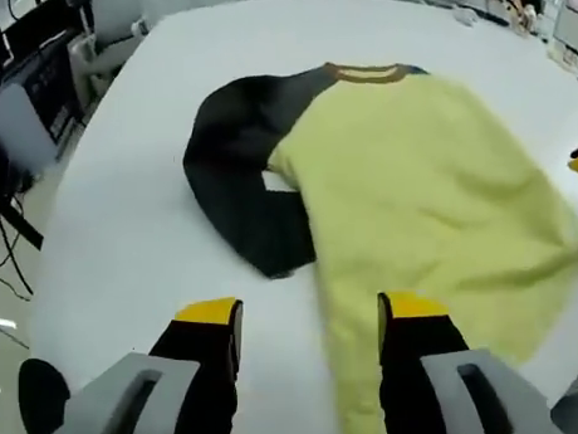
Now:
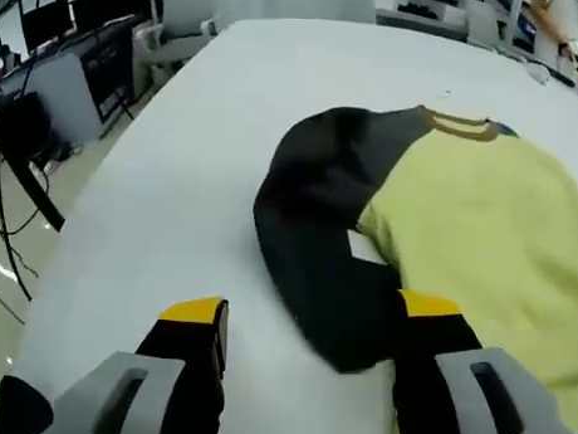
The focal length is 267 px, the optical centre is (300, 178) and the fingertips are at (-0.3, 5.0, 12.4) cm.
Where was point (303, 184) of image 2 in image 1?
[221, 143]
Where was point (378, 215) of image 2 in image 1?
[283, 155]
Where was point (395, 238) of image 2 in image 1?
[299, 172]
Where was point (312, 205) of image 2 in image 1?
[230, 158]
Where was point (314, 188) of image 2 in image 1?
[230, 144]
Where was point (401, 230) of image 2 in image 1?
[307, 166]
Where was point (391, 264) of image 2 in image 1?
[299, 191]
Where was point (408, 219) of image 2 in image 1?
[316, 157]
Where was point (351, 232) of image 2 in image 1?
[264, 172]
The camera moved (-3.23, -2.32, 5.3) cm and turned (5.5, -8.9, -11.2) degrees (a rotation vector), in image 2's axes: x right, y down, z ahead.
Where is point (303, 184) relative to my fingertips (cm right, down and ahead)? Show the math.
Match in image 1: (221, 143)
Lens distortion: too large to triangulate
Estimated depth ~ 18.7 cm
Right of the camera = (x - centre x) * depth / focal length = (303 - 300) * 18.7 / 267 = 0.2 cm
Down from the camera = (y - centre y) * depth / focal length = (184 - 178) * 18.7 / 267 = 0.4 cm
From the fingertips = (right, down, depth) - fingertips = (0.2, 0.4, 18.7) - (-0.3, 5.0, 12.4) = (0.5, -4.6, 6.3) cm
Between the fingers? no
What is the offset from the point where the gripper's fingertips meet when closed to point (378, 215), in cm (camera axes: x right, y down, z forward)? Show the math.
Match in image 1: (283, 155)
Lens distortion: small
Without the rotation = (283, 155) rotated by (-5.5, 8.9, 11.2) degrees = (327, 182)
Parallax in x = 327 - 378 = -51 px
Pixels from centre = 327 - 300 = 27 px
Depth = (focal length * move right - pixels from centre * move ahead) / parallax = (267 * (-3.23) - 27 * 5.3) / (-51) = (-862.41 - 143.1) / (-51) = -1005.51 / (-51) = 19.7 cm
Right of the camera ~ 5.9 cm
Down from the camera ~ 2.8 cm
From the fingertips = (right, down, depth) - fingertips = (5.9, 2.8, 19.7) - (-0.3, 5.0, 12.4) = (6.2, -2.2, 7.3) cm
Between the fingers? no
